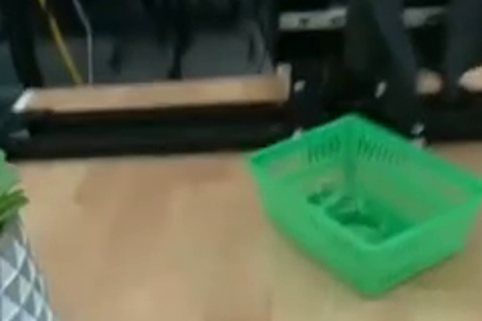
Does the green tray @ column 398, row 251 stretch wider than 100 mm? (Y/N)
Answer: Y.
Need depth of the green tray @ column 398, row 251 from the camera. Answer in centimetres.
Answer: About 42.6 cm.
